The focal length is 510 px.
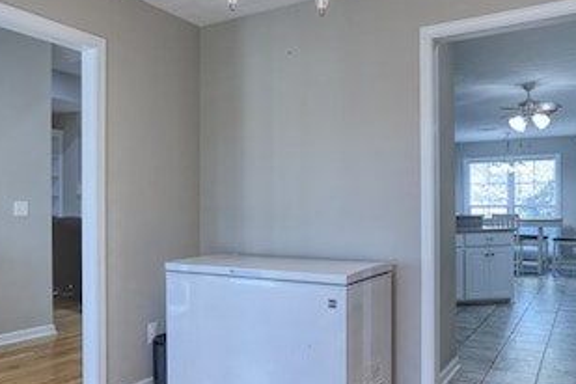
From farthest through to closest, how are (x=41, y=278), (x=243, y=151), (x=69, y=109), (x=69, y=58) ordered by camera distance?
(x=69, y=109), (x=69, y=58), (x=41, y=278), (x=243, y=151)

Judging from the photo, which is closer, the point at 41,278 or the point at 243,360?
the point at 243,360

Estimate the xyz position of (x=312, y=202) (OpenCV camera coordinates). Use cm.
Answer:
(14, 7, 312)

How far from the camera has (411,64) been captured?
2834 mm

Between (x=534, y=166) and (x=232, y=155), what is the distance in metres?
8.98

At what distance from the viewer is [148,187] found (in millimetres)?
3116

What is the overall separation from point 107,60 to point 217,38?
0.88m

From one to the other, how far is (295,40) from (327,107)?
0.48m

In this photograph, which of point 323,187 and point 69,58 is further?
point 69,58

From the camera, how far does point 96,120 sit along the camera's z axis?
2797 millimetres

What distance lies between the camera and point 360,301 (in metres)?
2.41

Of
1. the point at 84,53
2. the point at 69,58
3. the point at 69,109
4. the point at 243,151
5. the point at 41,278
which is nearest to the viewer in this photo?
the point at 84,53

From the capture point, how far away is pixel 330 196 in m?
3.06

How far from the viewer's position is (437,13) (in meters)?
2.78

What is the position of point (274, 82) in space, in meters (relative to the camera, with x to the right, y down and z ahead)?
(-0.09, -0.68, 3.28)

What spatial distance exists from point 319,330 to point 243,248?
1.15m

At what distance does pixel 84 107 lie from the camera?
2.83 metres

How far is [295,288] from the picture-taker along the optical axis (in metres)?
2.41

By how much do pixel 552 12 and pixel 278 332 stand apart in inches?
78.3

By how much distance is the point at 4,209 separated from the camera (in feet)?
13.7

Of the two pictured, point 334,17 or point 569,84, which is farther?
point 569,84

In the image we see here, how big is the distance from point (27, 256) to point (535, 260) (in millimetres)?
8568

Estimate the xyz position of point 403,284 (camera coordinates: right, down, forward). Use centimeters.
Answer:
(62, 51, 278)
